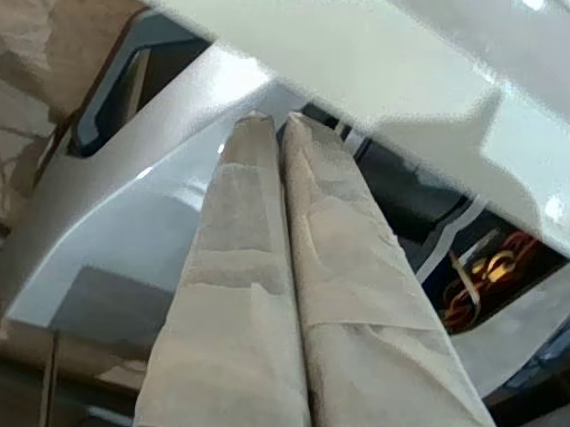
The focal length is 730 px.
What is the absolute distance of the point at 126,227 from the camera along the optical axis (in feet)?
2.228

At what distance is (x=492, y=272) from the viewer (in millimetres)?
786

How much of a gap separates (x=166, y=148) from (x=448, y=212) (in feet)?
0.955

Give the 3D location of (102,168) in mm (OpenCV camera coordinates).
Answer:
(-167, -41, 647)

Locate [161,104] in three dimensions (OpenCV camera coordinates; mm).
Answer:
(-104, -91, 595)

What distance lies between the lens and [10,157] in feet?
3.298

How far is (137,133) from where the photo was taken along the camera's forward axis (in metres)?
0.616

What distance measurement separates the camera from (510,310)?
2.579 ft

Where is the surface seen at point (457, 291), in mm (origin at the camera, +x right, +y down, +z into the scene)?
(186, 84, 816)

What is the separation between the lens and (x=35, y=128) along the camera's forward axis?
0.971m

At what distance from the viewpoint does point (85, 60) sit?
0.885 meters

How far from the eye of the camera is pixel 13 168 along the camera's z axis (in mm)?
1021

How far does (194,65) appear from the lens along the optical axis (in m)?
0.575
